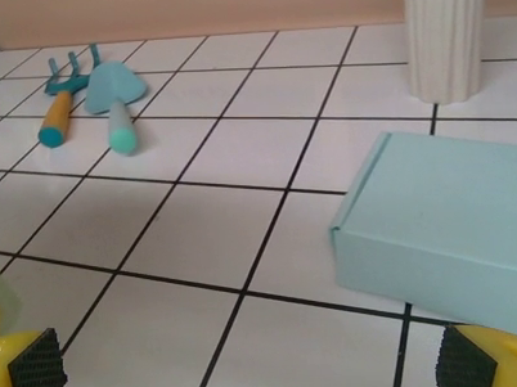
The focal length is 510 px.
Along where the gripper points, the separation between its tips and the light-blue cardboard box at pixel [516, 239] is 14.5 cm.
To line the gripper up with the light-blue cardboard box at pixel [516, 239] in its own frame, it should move 13.8 cm to the right and 7.3 cm down.
